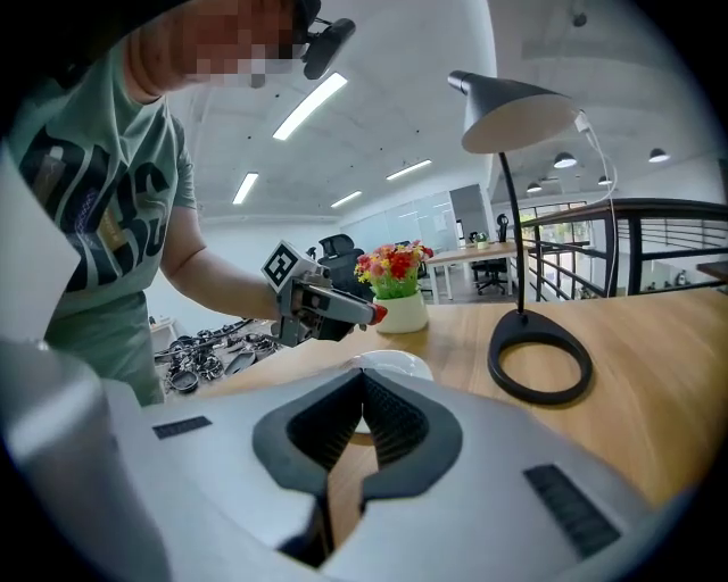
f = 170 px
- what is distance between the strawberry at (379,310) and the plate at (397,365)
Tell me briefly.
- About 9 centimetres.
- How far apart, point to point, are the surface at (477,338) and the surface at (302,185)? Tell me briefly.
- 595 centimetres or so.
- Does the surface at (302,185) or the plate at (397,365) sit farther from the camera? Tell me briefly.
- I think the surface at (302,185).
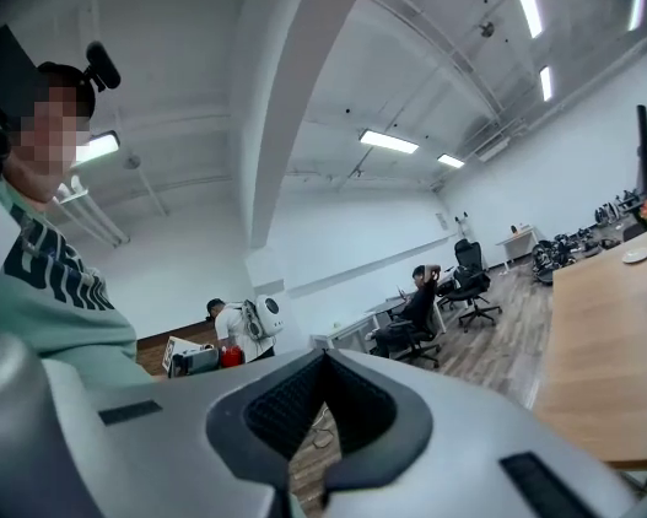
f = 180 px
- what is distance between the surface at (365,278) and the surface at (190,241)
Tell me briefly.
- About 283 centimetres.
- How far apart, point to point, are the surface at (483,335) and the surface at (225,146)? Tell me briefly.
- 388 centimetres or so.
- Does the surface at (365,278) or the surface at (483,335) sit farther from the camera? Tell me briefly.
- I think the surface at (365,278).
